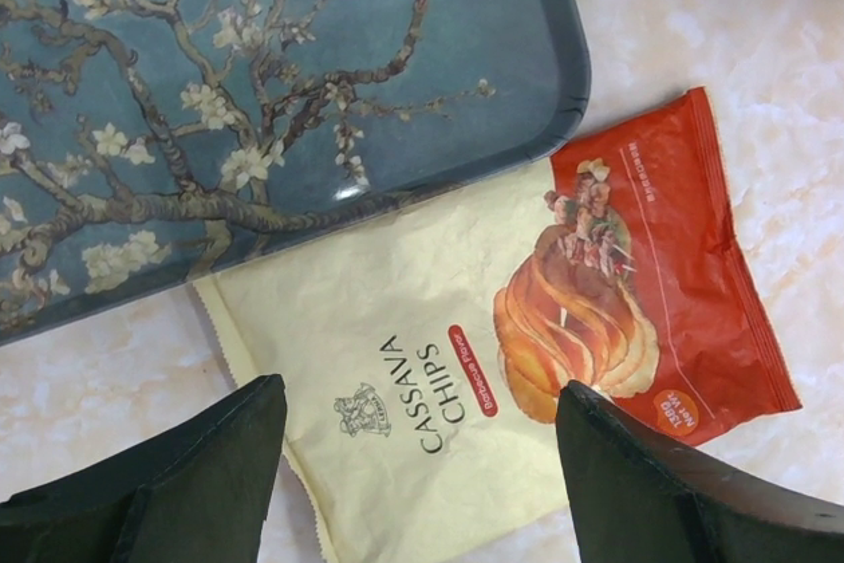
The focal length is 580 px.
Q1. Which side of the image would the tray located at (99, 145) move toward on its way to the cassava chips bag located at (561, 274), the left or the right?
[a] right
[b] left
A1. [a] right

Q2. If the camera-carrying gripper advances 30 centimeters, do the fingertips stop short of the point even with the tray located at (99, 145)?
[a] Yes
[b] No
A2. [b] No

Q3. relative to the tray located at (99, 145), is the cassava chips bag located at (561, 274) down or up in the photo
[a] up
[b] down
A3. [b] down

